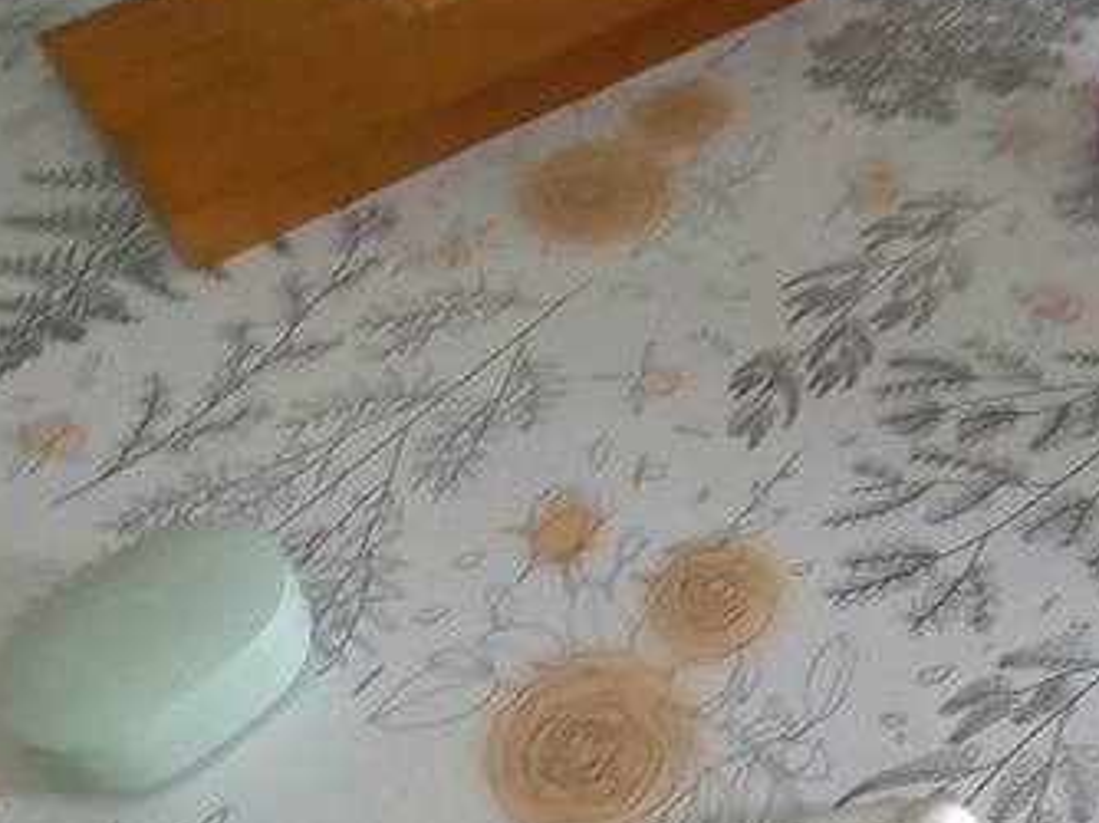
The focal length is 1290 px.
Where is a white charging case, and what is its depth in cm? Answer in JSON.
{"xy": [146, 669], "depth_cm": 23.6}
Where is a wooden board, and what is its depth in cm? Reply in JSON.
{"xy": [271, 87], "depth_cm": 36.9}
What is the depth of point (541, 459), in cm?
29.6
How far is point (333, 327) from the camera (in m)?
0.33
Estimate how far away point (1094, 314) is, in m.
0.31
